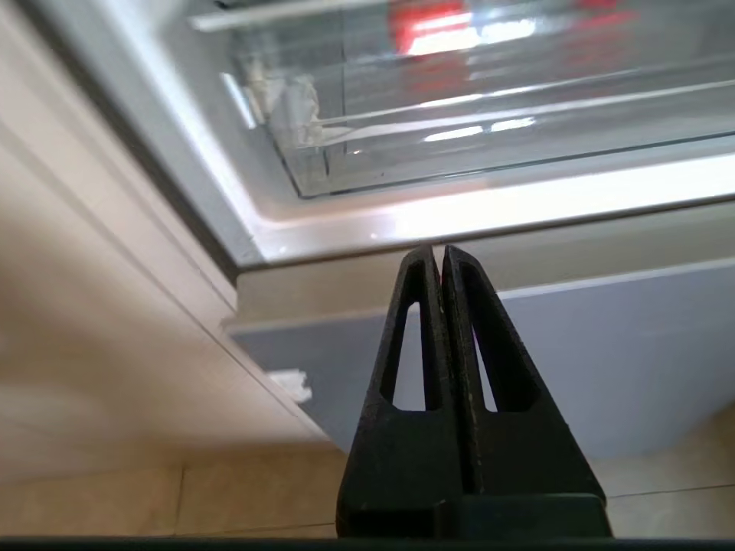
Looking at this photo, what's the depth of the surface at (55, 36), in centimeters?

30.1 centimeters

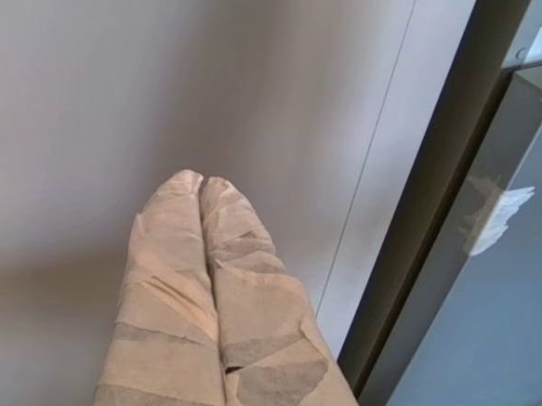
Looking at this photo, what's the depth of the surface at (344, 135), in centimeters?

61.4 centimeters

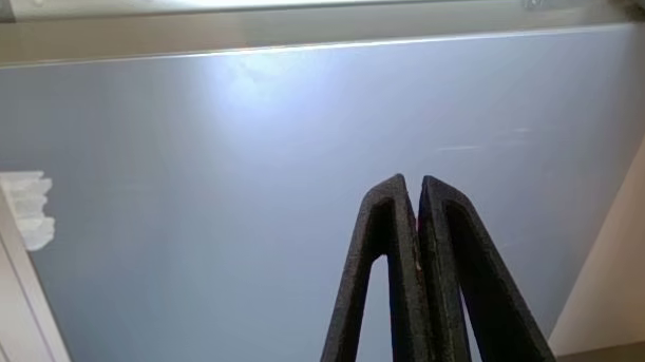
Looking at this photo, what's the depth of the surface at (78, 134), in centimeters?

55.7 centimeters

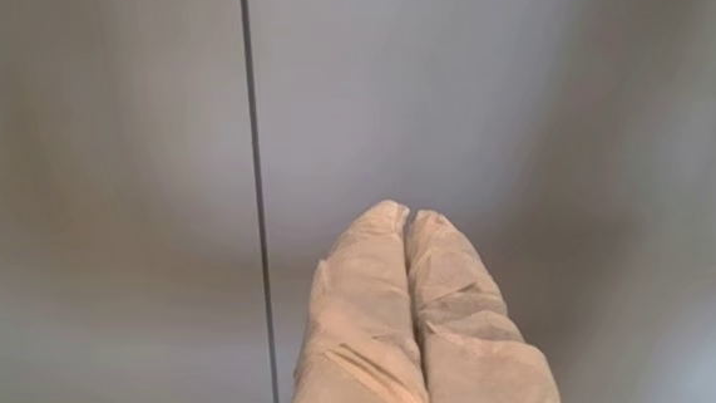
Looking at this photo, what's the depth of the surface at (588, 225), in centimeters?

64.7 centimeters

